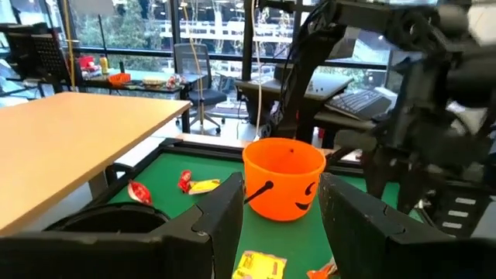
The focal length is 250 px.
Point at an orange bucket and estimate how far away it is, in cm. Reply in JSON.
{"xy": [283, 174], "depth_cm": 46.5}
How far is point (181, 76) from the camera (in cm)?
230.2
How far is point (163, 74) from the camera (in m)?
2.29
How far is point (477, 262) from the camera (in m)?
0.04
